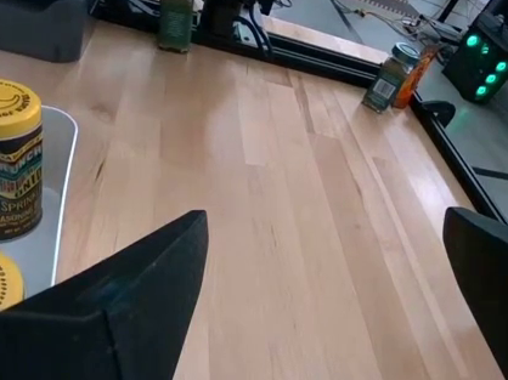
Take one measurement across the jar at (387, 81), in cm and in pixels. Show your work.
Real span ~ 11.2 cm
Edge pixels: (372, 107), (410, 45)
Span in pixels = sqrt((410 - 372)**2 + (107 - 45)**2) = 73 px
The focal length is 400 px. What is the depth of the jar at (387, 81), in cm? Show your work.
Depth = focal length * real span / span in pixels = 400 * 11.2 / 73 = 61.4 cm
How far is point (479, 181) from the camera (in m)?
0.576
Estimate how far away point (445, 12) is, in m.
3.799
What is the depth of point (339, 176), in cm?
49.2
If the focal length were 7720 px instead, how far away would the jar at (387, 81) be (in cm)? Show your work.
Depth = focal length * real span / span in pixels = 7720 * 11.2 / 73 = 1184.4 cm
